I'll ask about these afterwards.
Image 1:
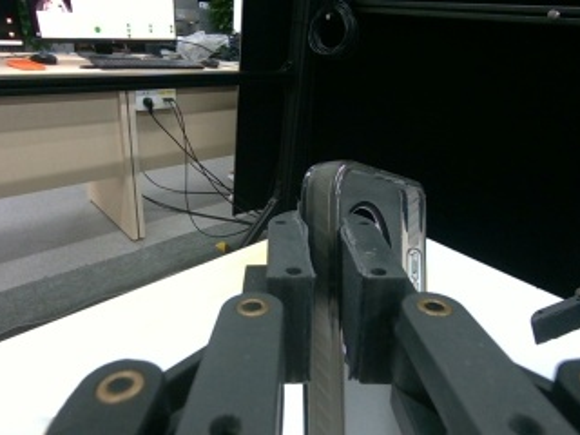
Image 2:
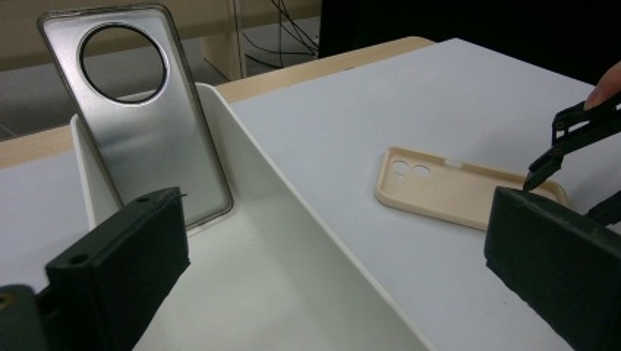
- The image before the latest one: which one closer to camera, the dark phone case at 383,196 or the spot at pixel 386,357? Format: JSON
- {"estimate": "spot at pixel 386,357"}
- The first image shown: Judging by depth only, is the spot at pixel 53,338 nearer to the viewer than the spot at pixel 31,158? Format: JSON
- {"estimate": true}
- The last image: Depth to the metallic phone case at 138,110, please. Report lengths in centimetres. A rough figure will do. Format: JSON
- {"estimate_cm": 22}
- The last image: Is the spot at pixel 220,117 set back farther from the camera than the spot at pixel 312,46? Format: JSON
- {"estimate": false}
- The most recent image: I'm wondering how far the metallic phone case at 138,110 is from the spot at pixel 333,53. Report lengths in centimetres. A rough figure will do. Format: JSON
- {"estimate_cm": 153}
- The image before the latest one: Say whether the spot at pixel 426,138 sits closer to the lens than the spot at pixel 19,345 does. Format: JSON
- {"estimate": false}
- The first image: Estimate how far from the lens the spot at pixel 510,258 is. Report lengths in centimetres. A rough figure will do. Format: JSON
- {"estimate_cm": 112}
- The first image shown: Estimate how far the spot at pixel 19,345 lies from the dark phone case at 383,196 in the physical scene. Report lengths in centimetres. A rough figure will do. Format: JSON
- {"estimate_cm": 43}
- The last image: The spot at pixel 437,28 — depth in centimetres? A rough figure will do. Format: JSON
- {"estimate_cm": 126}
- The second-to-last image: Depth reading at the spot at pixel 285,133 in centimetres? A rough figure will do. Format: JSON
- {"estimate_cm": 153}
